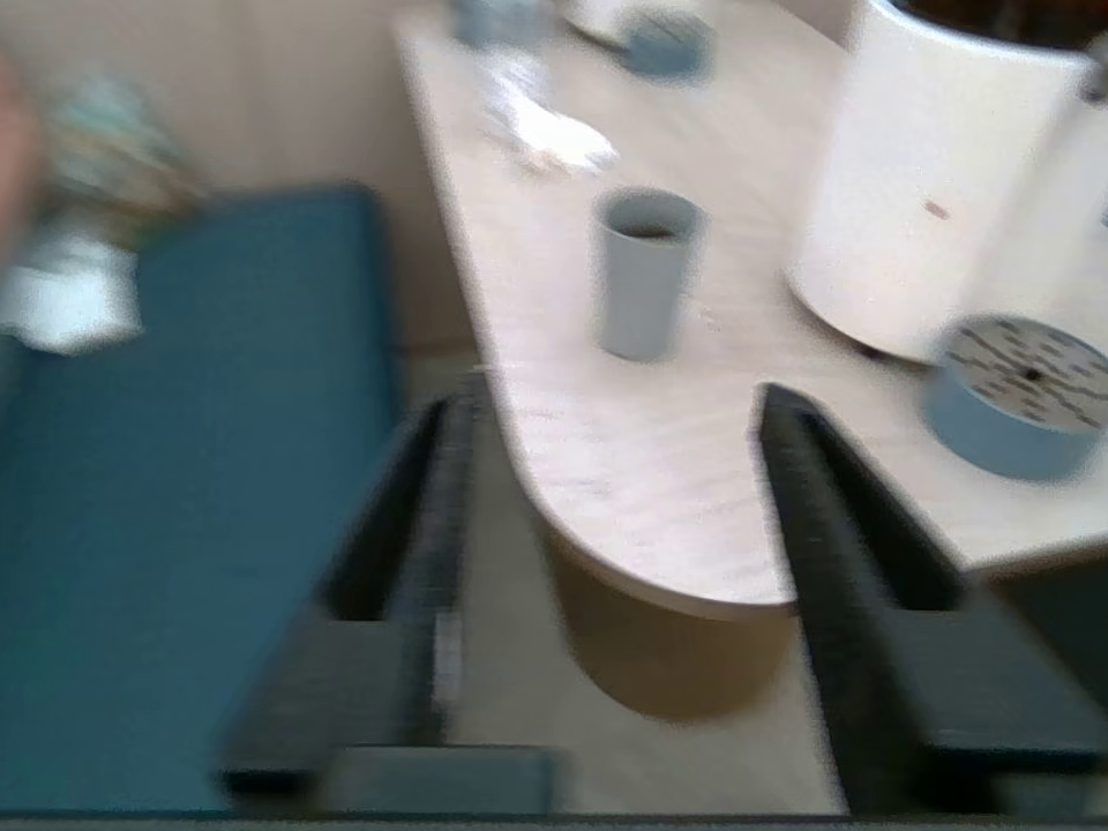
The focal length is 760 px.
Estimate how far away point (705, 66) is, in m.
1.082
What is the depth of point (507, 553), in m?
1.356
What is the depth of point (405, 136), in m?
1.462
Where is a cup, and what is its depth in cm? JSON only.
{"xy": [645, 276], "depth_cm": 54.4}
